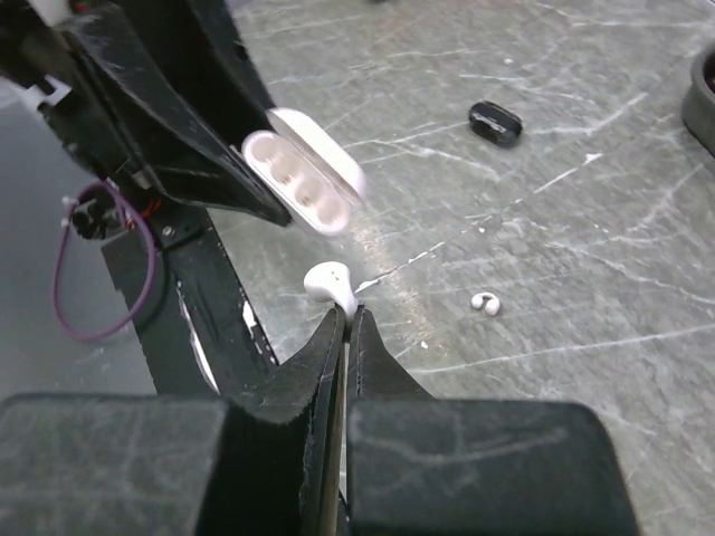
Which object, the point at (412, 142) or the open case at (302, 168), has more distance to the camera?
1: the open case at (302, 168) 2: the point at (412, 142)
2: the point at (412, 142)

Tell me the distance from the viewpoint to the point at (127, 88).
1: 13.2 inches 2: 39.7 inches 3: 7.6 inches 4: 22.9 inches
3: 7.6 inches

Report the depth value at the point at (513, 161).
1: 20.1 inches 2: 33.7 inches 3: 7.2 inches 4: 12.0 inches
1: 20.1 inches

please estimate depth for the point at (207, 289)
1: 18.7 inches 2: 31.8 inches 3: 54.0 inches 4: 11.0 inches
1: 18.7 inches

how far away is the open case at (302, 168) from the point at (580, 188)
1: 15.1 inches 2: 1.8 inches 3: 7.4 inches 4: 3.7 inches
1: 15.1 inches

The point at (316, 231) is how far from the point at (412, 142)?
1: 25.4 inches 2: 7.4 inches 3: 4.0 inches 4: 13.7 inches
4: 13.7 inches

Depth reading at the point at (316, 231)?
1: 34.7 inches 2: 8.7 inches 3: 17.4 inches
2: 8.7 inches

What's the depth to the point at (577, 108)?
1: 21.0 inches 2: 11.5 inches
1: 21.0 inches

